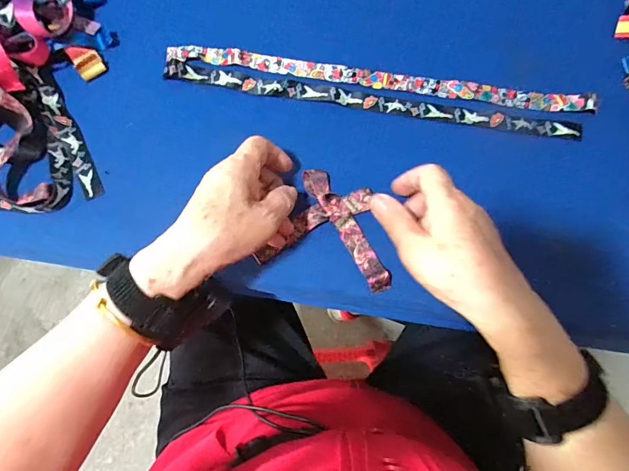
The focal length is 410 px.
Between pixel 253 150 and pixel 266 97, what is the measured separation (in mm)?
117

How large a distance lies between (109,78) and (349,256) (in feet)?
1.03

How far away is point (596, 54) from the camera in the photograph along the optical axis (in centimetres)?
44.6

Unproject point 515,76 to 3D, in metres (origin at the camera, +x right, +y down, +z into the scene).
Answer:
(0.239, -0.190, 0.483)

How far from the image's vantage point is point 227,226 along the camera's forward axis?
29.5 centimetres

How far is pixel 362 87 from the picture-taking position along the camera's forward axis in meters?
0.43

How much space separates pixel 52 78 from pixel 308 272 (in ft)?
1.11

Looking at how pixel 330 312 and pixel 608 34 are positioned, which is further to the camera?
pixel 330 312

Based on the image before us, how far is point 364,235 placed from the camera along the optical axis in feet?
1.28

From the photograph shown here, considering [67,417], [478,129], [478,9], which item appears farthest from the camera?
[478,9]

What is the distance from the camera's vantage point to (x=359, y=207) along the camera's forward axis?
393mm

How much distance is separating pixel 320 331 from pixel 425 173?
0.77 meters

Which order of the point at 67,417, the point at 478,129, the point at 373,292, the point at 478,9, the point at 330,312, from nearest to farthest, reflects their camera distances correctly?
the point at 67,417
the point at 373,292
the point at 478,129
the point at 478,9
the point at 330,312

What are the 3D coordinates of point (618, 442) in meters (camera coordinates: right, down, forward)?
(0.200, 0.137, 0.268)

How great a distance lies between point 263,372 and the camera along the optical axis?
48.3 centimetres

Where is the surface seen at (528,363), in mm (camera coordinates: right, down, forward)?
(147, 88, 279)

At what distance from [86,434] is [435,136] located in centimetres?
40.5

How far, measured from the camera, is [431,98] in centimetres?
42.6

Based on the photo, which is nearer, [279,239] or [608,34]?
[279,239]

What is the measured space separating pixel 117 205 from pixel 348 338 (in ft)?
2.51

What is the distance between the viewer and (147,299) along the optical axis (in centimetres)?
28.3

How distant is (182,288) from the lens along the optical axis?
29.0 centimetres

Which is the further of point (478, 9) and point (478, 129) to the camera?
point (478, 9)
